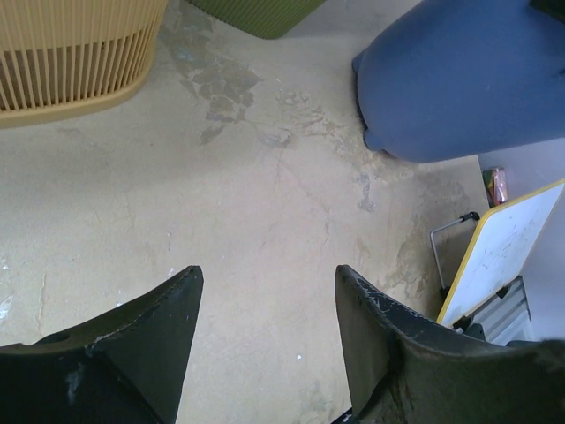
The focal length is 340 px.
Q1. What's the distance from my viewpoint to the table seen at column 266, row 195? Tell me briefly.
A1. Estimated at 0.406m.

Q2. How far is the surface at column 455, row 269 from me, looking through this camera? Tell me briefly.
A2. Close to 0.608m.

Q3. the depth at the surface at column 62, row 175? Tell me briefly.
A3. That's 0.294m.

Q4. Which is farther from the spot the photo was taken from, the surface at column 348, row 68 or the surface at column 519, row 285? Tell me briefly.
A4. Farther: the surface at column 519, row 285

